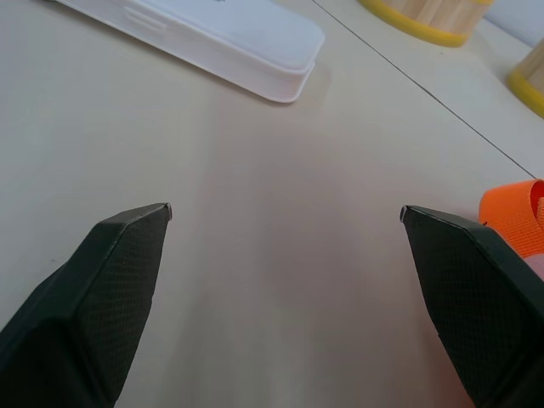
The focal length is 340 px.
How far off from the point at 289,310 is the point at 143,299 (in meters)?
0.060

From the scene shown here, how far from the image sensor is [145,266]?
0.262 feet

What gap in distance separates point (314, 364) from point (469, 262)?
66 millimetres

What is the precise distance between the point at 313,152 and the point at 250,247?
77 millimetres

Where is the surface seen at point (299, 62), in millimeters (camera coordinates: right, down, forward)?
(18, -81, 192)

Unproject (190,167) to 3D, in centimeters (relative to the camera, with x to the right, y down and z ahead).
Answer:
(-3.5, -1.7, 15.3)

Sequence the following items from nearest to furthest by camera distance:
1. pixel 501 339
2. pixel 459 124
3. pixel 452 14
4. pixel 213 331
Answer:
1. pixel 501 339
2. pixel 213 331
3. pixel 459 124
4. pixel 452 14

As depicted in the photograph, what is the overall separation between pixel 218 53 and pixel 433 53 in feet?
0.883

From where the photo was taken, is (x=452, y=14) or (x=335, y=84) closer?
(x=335, y=84)

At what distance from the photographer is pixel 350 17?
0.351 meters

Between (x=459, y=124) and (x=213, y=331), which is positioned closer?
(x=213, y=331)

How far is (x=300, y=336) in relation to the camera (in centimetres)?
11.7

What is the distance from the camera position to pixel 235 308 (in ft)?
0.381

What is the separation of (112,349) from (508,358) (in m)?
0.072

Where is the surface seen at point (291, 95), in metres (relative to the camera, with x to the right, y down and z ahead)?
(0.014, -0.065, 0.200)

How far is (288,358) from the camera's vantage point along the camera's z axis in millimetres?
111

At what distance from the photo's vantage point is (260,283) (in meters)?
0.125

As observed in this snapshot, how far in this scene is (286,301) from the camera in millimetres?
123

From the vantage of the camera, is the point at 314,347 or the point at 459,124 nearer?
the point at 314,347

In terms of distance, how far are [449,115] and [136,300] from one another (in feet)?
0.903

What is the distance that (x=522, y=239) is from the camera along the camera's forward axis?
13.0 cm

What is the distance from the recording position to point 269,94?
0.198 metres

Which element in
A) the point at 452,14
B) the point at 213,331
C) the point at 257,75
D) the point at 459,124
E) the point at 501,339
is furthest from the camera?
the point at 452,14
